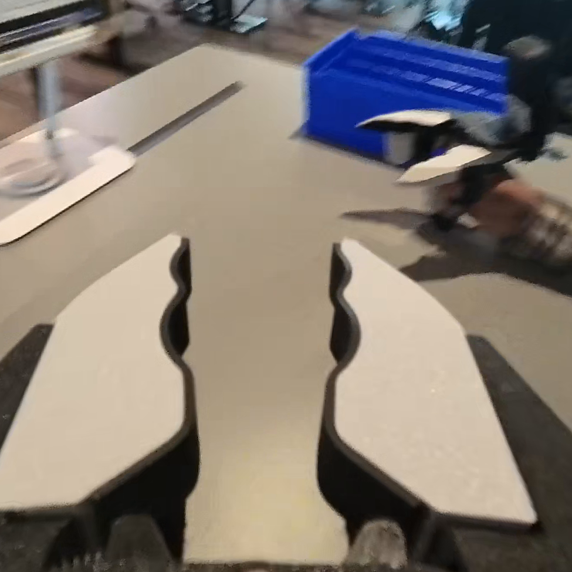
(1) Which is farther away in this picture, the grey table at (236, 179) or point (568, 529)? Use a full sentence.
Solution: For the grey table at (236, 179) versus point (568, 529), the deeper object is the grey table at (236, 179).
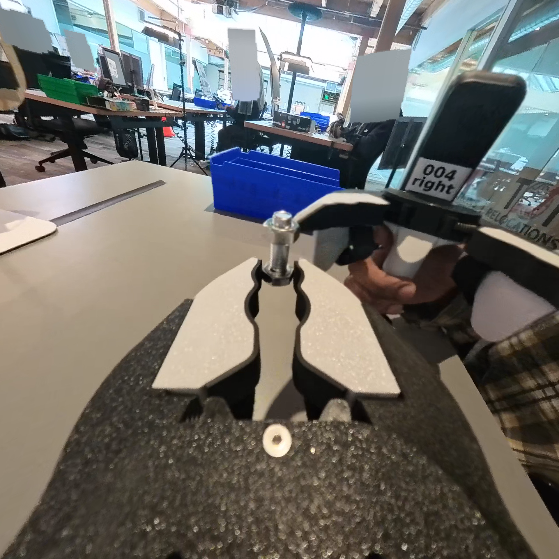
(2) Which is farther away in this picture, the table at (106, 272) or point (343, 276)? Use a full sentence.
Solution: For the table at (106, 272) versus point (343, 276), the deeper object is point (343, 276).
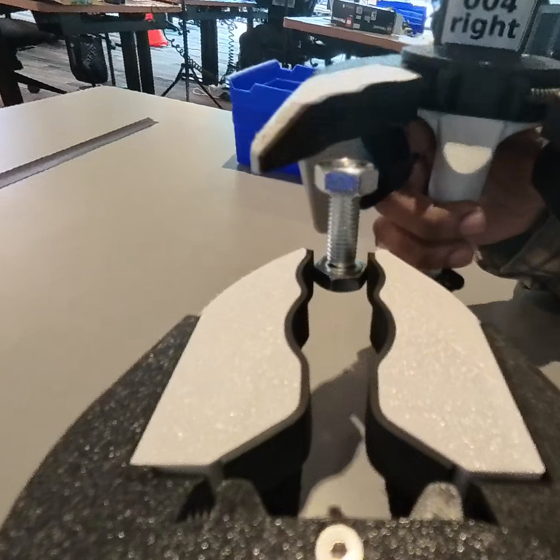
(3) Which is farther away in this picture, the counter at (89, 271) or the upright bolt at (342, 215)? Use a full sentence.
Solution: For the counter at (89, 271) versus the upright bolt at (342, 215), the deeper object is the counter.
